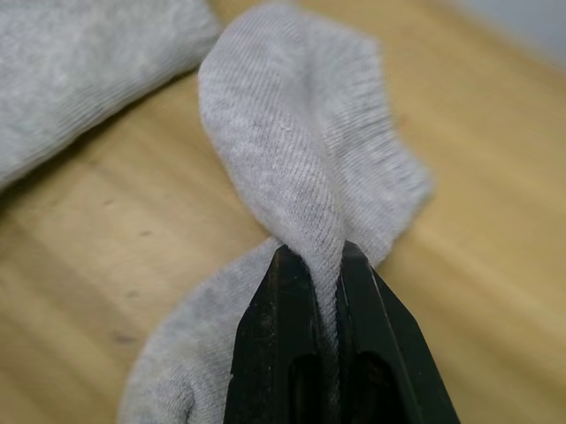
[request] How far is the point at [386, 162] from me, looking through this camera, in inches? Roughly is fine.
[reply] 5 inches.
[request] Can you measure the point at [240, 283] to the point at [172, 367], in inches? Roughly is fine.
[reply] 1 inch.
[request] Measured from the camera, is the point at [335, 396] farther than the point at [258, 179]?
[reply] No.
[request] Depth to the point at [316, 184], please. Report lengths in inches. Roughly is fine.
[reply] 3 inches.
[request] How far away from the viewer does the point at [240, 283] sit, in inches? Roughly is fine.
[reply] 4 inches.
[request] Along the viewing direction, how far away is the point at [116, 135], in inches? Roughly is fine.
[reply] 6 inches.
